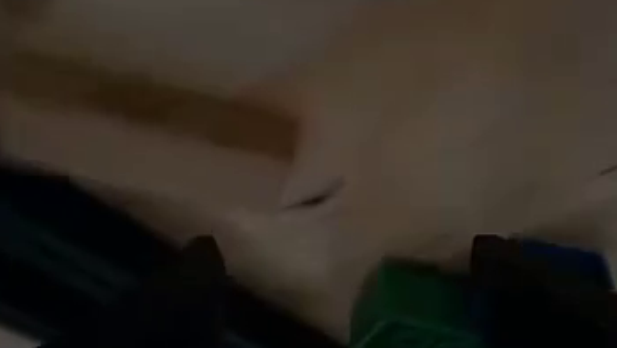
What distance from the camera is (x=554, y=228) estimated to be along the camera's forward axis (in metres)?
0.179

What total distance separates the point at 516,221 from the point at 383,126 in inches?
2.28

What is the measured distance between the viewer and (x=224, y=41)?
0.134 m

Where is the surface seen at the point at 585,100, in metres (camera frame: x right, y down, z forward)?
(0.068, -0.018, 0.140)

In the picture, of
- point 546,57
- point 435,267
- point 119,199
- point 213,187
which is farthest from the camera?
point 435,267

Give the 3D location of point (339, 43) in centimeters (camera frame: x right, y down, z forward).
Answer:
(0.7, -3.0, 13.2)

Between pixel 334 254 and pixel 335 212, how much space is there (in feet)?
0.079

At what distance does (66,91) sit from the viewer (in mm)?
139

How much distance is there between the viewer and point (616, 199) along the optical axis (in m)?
0.167

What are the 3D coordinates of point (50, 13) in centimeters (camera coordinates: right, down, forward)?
(-6.0, -3.7, 13.1)

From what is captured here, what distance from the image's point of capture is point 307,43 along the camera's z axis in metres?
0.132

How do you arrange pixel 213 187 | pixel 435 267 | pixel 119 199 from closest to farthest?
1. pixel 213 187
2. pixel 119 199
3. pixel 435 267

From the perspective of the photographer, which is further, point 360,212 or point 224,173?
point 360,212

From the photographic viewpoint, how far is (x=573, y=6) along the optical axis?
0.395 ft

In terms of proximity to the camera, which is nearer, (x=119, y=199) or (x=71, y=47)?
(x=71, y=47)

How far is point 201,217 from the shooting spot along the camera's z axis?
0.186 metres

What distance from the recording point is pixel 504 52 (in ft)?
0.428

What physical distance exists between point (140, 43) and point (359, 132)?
0.060 meters

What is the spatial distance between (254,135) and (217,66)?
20 mm

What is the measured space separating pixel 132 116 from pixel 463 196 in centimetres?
9.6

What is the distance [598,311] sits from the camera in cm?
7.2

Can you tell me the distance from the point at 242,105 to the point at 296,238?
6.1cm

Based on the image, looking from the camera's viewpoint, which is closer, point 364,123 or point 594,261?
point 364,123
